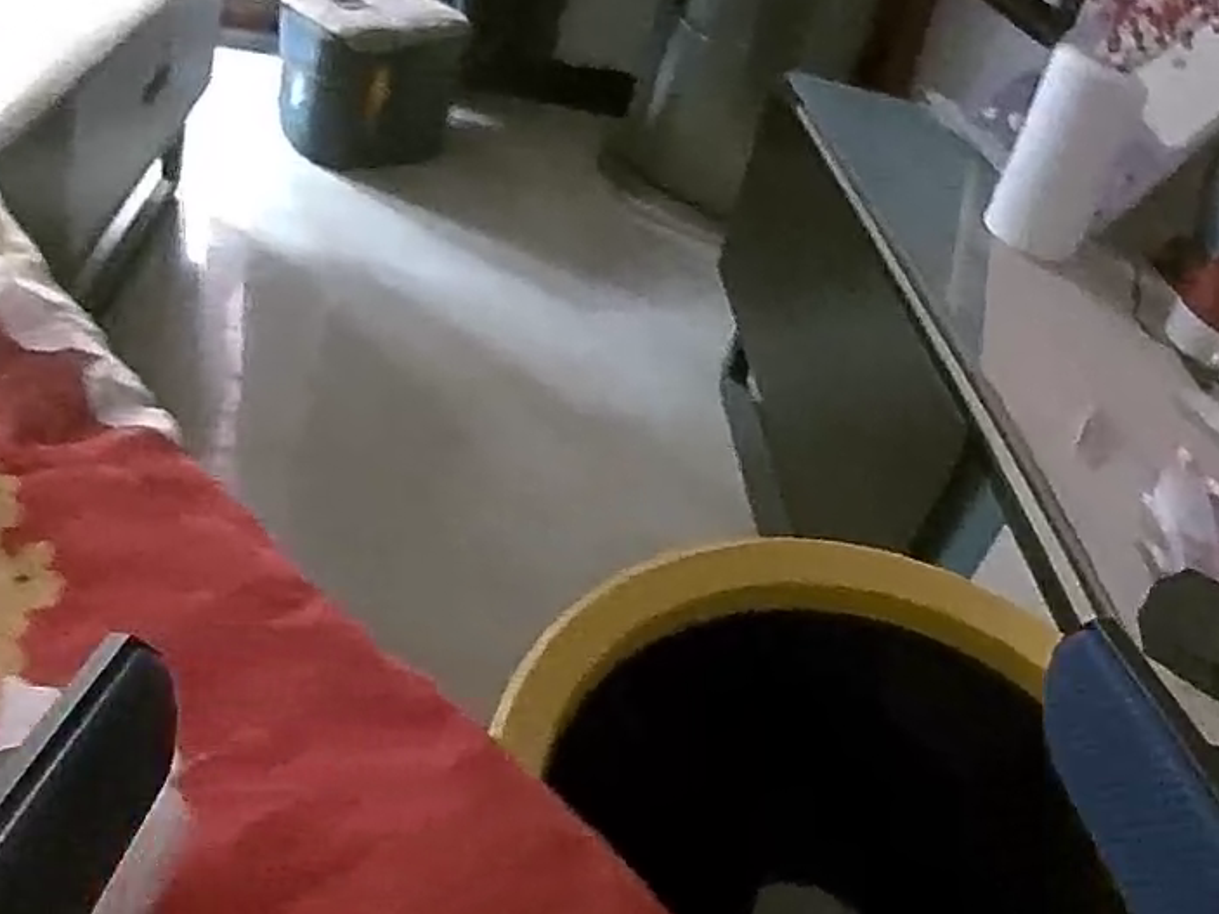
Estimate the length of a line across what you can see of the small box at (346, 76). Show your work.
Physical size ≈ 29.5 cm
Edges: (281, 76), (458, 76)
Size in pixels = 458 - 281 = 177 px
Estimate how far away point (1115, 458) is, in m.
0.686
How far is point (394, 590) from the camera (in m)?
1.029
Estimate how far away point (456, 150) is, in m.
1.871
